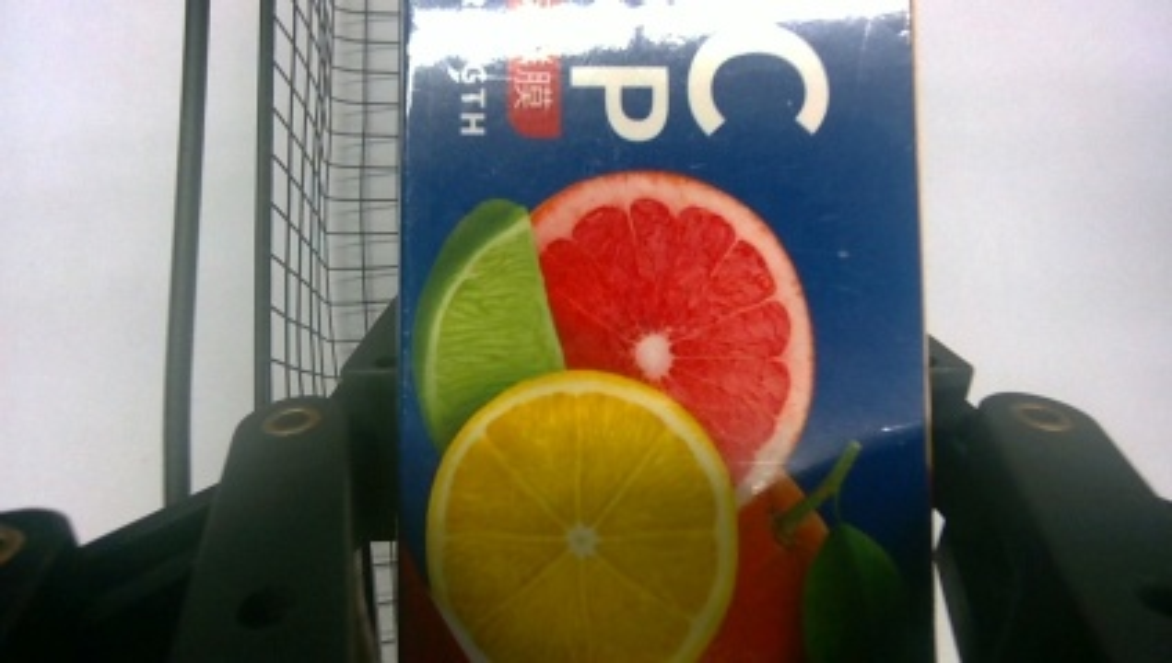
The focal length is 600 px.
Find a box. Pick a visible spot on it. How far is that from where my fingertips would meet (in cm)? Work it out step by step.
Where the fingertips would meet: at (612, 305), depth: about 10.8 cm
Box: at (664, 504), depth: about 6.6 cm
Ahead = object depth - fingertip depth = 6.6 - 10.8 = -4.2 cm
Right of the fingertips: about 0.4 cm
Down from the fingertips: about 2.4 cm
Total distance = sqrt(ahead^2 + right^2 + down^2) = sqrt((-4.2)^2 + 0.4^2 + 2.4^2) = 4.9 cm
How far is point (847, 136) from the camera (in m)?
0.070
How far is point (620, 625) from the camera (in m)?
0.065
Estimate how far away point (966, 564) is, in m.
0.065
